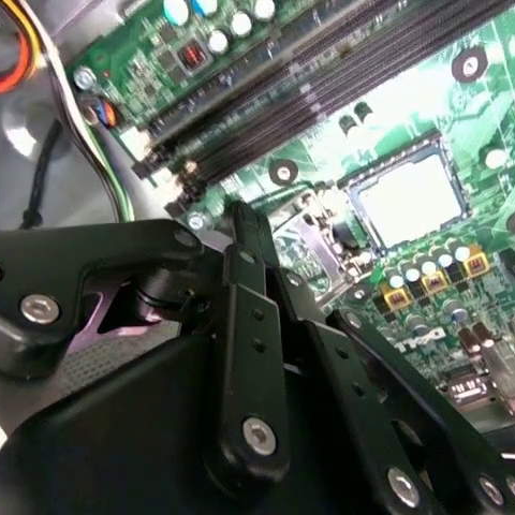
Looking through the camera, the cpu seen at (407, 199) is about 17.3 centimeters away.
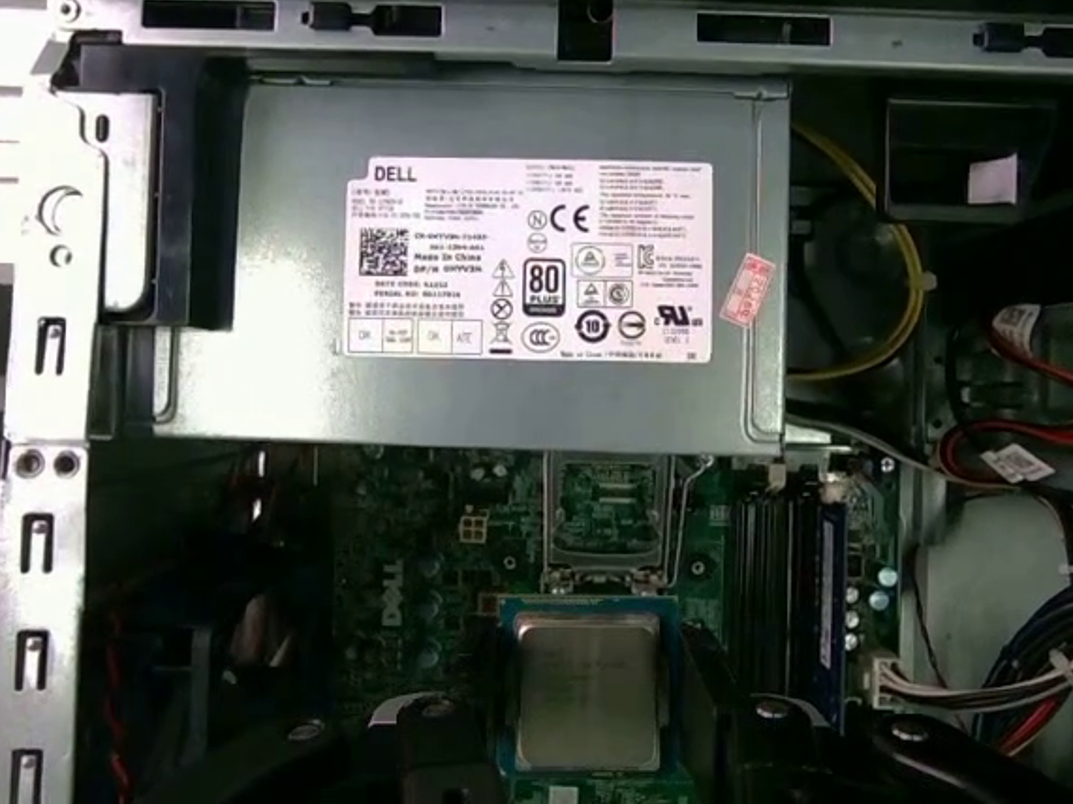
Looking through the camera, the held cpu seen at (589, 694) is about 15.3 centimeters away.
